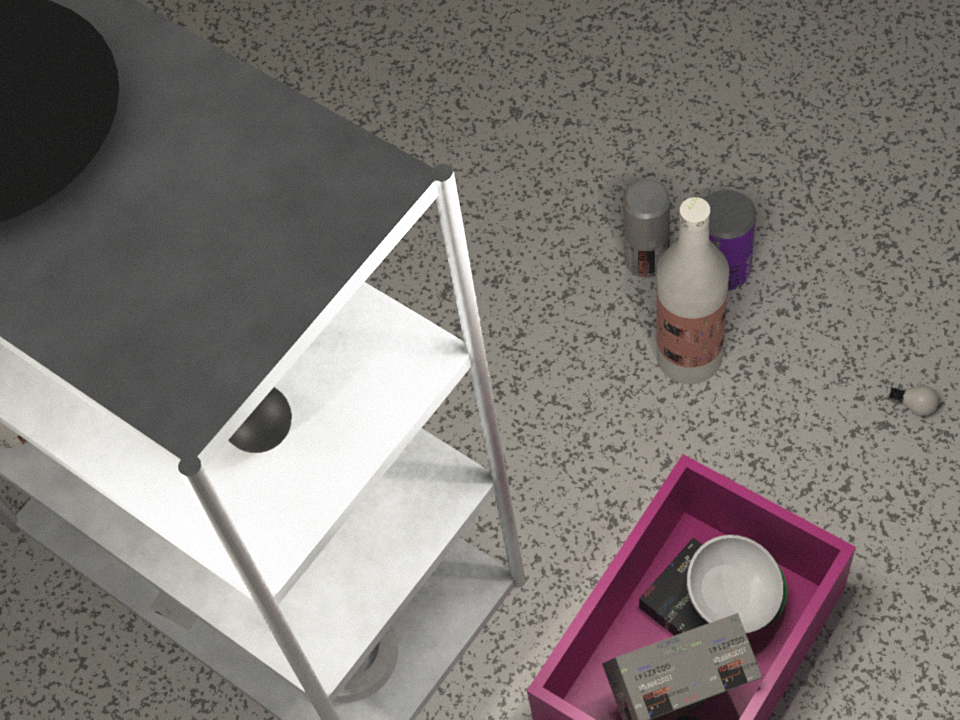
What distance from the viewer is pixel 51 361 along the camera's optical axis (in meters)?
1.138

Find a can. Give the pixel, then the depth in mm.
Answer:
(733, 232), 1902 mm

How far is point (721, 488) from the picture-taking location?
1764mm

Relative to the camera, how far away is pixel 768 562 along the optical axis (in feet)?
5.791

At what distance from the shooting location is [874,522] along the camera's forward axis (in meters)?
1.852

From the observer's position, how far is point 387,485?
1628 millimetres

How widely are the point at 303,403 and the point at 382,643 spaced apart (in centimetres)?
47.9

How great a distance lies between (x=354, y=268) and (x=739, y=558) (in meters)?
0.768

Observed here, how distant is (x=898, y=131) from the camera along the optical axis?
2.094 metres

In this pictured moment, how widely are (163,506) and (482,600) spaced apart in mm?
554

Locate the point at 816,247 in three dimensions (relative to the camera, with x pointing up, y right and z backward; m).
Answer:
(0.133, 0.399, -2.025)

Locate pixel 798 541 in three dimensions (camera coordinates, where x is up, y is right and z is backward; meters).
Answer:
(-0.187, 0.327, -1.757)

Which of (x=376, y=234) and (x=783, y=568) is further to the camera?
(x=783, y=568)

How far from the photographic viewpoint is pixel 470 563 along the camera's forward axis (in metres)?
1.852

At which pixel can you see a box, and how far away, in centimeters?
(682,669), 162.8 centimeters

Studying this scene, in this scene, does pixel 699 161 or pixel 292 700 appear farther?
pixel 699 161

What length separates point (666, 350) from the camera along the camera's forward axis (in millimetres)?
1908

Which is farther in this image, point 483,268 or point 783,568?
point 483,268

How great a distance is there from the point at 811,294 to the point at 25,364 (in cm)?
95.5
